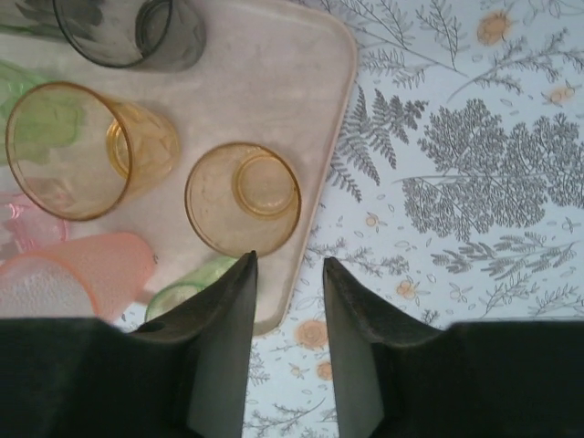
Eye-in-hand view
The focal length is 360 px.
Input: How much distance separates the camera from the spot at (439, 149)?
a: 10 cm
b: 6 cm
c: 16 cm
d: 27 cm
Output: d: 27 cm
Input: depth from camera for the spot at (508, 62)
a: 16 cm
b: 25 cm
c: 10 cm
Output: b: 25 cm
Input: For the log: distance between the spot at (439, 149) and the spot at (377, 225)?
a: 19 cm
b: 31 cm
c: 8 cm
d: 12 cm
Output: c: 8 cm
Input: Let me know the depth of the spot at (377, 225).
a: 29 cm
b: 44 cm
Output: a: 29 cm
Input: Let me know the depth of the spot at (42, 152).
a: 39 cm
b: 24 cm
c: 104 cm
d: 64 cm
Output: b: 24 cm
